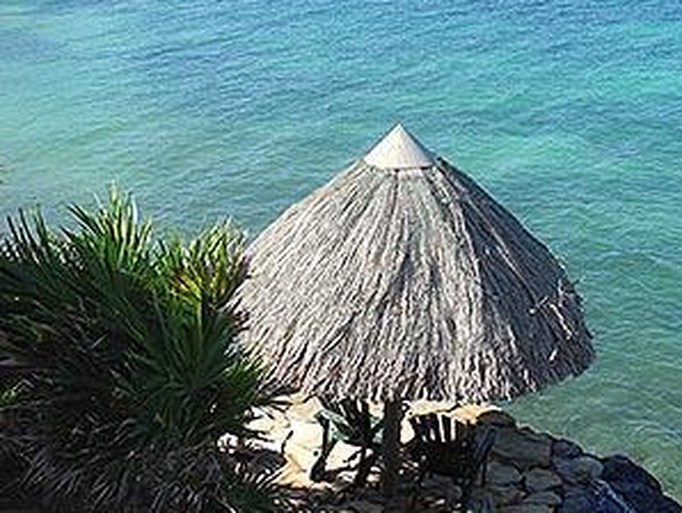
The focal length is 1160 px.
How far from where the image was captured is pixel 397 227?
6668mm

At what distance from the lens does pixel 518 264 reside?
6833 mm

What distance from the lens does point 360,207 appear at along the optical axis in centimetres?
681

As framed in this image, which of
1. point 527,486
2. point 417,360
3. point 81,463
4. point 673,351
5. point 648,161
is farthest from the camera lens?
point 648,161

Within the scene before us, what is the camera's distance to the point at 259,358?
649cm

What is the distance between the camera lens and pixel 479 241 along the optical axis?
6.73 m

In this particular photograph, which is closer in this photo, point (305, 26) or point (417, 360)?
point (417, 360)

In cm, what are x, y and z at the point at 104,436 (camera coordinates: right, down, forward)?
(-109, 83, 528)

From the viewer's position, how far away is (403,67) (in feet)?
93.6

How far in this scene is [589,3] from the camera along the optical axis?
4244cm

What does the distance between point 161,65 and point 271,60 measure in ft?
10.0

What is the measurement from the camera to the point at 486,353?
6.41 metres

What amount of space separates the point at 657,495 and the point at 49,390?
4.37m

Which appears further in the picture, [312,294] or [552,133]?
[552,133]

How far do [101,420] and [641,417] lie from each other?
22.1ft

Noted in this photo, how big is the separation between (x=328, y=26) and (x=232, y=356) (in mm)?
31527

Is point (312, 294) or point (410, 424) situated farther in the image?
point (410, 424)

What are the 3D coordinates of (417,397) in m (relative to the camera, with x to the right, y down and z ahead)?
(0.43, 0.79, 6.45)

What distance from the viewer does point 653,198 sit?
17.8m

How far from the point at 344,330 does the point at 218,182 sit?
38.7 ft

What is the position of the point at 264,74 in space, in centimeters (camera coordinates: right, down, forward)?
(-182, -430, 2742)

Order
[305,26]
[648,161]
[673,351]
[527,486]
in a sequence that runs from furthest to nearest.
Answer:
[305,26] > [648,161] > [673,351] > [527,486]

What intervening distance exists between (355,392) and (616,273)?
8714 mm
